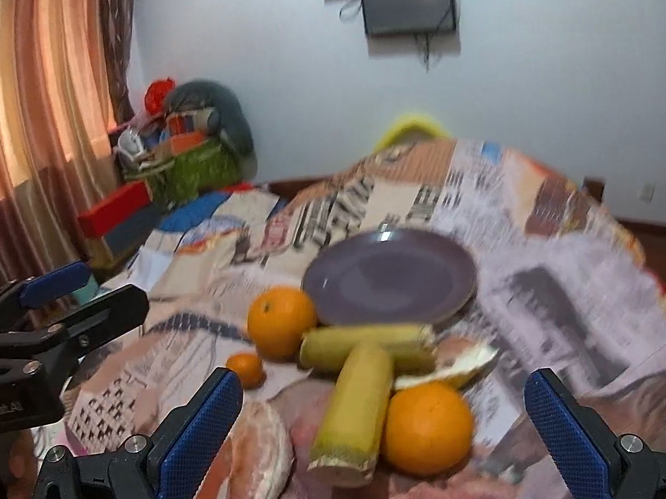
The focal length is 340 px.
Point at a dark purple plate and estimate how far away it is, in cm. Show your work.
Position in the image: (394, 276)
Edges: (303, 277), (476, 275)
Apparent size = √((476 - 303)² + (277 - 275)²) = 173 px
True size ≈ 19.4 cm
Distance from the camera = focal length · true size / apparent size = 340 · 19.4 / 173 = 38.1 cm
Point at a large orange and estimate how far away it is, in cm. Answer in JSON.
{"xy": [430, 422], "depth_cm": 18.8}
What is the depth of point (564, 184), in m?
0.615
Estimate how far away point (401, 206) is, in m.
0.581
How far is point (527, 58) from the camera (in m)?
1.140
